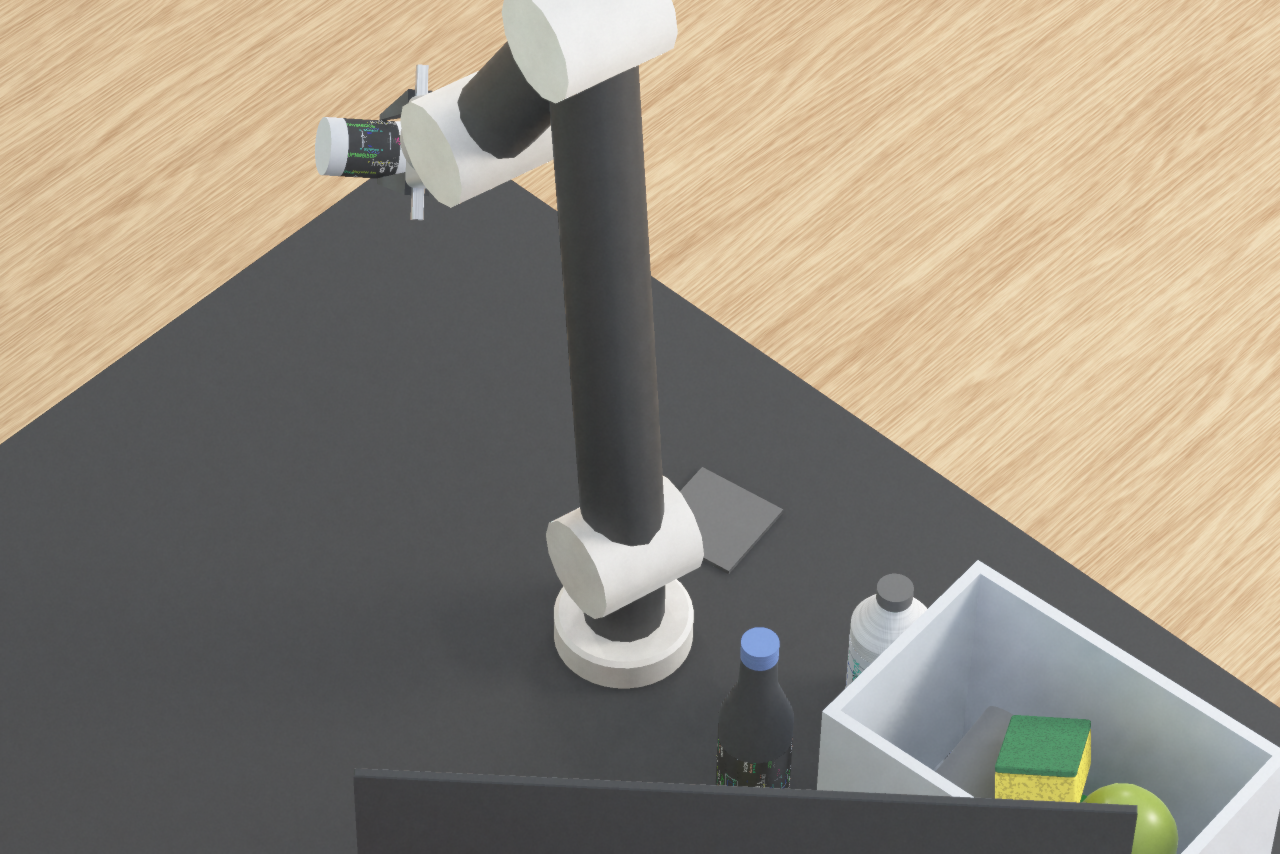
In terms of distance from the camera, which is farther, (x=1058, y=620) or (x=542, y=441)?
(x=542, y=441)

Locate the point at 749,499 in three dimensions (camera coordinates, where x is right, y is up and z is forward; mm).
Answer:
(95, -63, 3881)

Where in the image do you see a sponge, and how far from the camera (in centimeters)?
(1044,759), 343.8 centimeters

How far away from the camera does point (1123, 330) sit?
16.060 feet

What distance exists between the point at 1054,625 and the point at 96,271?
67.64 inches

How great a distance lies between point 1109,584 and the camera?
4.655m

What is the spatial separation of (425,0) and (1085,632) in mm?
1937

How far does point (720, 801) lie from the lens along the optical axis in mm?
3153

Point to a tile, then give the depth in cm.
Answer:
(727, 518), 386.7 cm

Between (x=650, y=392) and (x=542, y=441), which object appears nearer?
(x=650, y=392)

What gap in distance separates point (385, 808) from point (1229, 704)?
2.890 ft

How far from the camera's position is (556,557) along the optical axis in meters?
3.701

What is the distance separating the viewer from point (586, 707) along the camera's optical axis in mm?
3733

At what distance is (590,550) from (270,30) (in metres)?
1.699

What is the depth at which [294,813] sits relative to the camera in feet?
11.997

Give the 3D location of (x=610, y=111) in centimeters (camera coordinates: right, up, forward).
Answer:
(-2.2, 23.5, 333.6)

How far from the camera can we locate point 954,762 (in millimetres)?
3525

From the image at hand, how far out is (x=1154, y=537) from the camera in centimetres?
469.9
